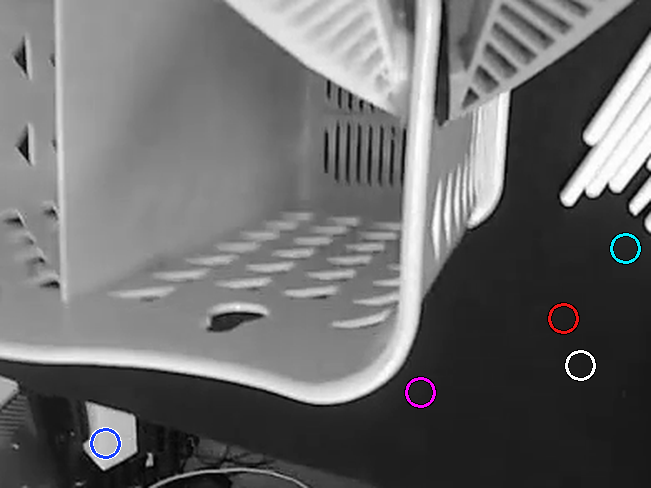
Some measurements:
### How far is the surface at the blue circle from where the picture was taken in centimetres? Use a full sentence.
In this image, the depth of the surface at the blue circle is roughly 146.3 cm.

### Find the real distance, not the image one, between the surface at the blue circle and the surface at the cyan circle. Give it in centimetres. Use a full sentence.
Measured in 3D, the distance from the surface at the blue circle to the surface at the cyan circle is 135.4 cm.

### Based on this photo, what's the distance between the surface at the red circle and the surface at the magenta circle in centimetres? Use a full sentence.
The real-world distance between the surface at the red circle and the surface at the magenta circle is approximately 7.5 cm.

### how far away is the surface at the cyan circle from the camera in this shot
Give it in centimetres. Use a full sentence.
From the lens, the surface at the cyan circle is about 26.7 cm away.

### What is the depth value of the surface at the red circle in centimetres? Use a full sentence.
The distance from the camera to the surface at the red circle comes out to 28.9 cm.

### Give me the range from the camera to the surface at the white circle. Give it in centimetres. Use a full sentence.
The surface at the white circle appears at a camera distance of 29.9 cm.

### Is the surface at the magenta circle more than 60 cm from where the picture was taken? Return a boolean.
false

